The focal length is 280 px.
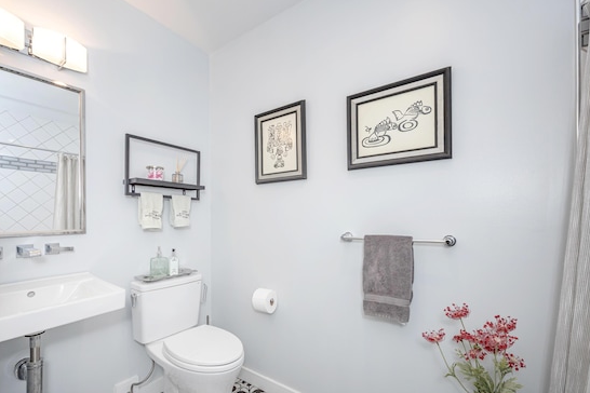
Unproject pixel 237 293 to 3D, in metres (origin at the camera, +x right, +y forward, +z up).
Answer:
(-0.45, 2.06, -0.74)

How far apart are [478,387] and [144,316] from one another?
168 centimetres

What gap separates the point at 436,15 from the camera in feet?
4.72

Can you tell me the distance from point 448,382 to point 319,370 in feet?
2.31

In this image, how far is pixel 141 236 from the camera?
177 cm

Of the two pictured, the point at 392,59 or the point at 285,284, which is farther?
the point at 285,284

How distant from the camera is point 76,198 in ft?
4.85

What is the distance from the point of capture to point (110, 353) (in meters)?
1.56

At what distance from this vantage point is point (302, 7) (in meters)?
1.86

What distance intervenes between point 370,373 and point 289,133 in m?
1.49

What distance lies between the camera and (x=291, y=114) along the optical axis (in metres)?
1.85

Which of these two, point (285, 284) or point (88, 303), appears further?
point (285, 284)

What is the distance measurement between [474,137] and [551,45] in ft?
1.33

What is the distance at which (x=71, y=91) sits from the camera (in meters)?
1.50

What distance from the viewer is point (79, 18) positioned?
1.57 meters

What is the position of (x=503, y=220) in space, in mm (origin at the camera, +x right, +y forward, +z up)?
(877, 1251, -108)

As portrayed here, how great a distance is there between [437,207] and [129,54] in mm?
2056

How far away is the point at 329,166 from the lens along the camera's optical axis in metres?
1.70

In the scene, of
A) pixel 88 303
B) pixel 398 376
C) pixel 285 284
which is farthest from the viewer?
pixel 285 284

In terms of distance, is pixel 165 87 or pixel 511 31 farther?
pixel 165 87

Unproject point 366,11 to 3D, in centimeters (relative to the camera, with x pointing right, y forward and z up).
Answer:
(39, 162, 102)

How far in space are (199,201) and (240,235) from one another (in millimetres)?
442

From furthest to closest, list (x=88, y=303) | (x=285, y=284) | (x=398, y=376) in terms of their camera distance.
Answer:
(x=285, y=284) → (x=398, y=376) → (x=88, y=303)
